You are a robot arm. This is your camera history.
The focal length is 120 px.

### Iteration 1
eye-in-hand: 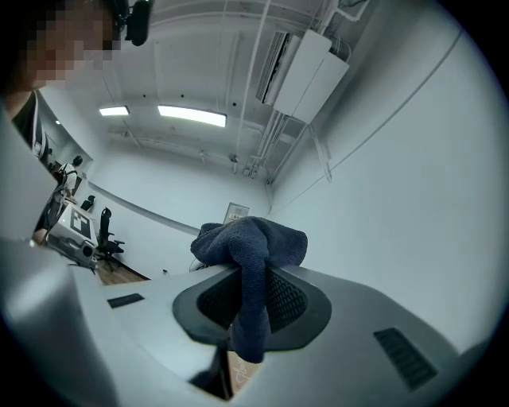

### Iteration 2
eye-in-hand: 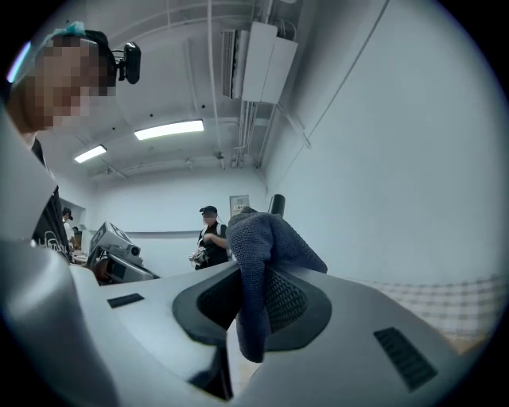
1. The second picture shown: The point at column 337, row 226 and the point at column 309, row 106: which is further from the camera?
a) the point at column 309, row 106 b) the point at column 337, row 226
a)
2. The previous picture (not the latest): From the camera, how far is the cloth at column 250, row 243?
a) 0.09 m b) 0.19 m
a)
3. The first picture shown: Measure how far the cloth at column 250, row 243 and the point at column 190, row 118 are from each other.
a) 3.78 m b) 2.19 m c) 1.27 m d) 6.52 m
b)
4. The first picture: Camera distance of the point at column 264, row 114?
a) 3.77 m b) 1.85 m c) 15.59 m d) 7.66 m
b)
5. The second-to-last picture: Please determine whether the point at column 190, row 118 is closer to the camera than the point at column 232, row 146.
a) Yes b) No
a)
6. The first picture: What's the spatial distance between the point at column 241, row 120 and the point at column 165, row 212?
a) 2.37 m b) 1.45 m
a)
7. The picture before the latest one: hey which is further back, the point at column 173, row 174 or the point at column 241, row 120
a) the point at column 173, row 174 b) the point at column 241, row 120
a)
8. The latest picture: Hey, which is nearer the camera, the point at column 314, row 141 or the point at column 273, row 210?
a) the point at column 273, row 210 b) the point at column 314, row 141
a)
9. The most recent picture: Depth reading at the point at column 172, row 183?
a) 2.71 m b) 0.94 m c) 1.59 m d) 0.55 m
a)
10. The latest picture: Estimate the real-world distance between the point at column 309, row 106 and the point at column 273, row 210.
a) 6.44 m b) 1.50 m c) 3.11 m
b)
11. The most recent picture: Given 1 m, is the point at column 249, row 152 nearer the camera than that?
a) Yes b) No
b)
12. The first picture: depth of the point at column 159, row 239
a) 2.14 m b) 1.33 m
a)
